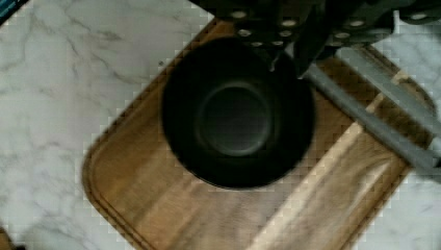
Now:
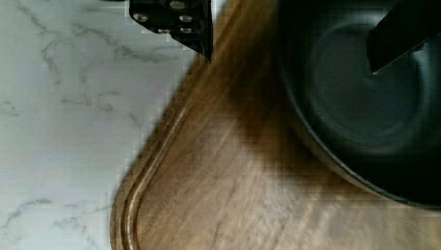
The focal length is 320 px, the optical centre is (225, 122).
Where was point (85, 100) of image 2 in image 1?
[88, 96]
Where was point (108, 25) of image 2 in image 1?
[110, 58]
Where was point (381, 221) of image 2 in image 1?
[223, 196]
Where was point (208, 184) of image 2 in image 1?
[136, 154]
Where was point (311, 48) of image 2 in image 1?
[210, 94]
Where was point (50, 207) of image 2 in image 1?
[58, 147]
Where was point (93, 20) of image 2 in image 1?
[103, 53]
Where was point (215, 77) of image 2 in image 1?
[156, 99]
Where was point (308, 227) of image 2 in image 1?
[182, 189]
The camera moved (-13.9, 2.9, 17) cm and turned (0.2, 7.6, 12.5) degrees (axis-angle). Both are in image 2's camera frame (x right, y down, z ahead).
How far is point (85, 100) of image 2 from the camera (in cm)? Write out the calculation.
Same point in image 1: (88, 96)
Lens distortion: small
Without the rotation = (88, 96) rotated by (-0.2, -7.6, -12.5) degrees = (32, 133)
Shift in x = 32 - 85 = -53 px
Pixels from centre = 32 - 225 = -193 px
Depth = (focal length × move right - pixels from centre × move ahead) / shift = (320 × (-13.9) - (-193) × 17) / (-53) = (-4448 - (-3281)) / (-53) = -1167 / (-53) = 22.0 cm
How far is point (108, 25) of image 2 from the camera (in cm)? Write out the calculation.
Same point in image 1: (110, 58)
Lens distortion: small
Without the rotation = (110, 58) rotated by (-0.2, -7.6, -12.5) degrees = (48, 88)
Shift in y = 88 - 25 = 63 px
Pixels from centre = 88 - 122 = -34 px
Depth = (focal length × move down - pixels from centre × move ahead) / shift = (320 × 2.9 - (-34) × 17) / 63 = (928 - (-578)) / 63 = 1506 / 63 = 23.9 cm
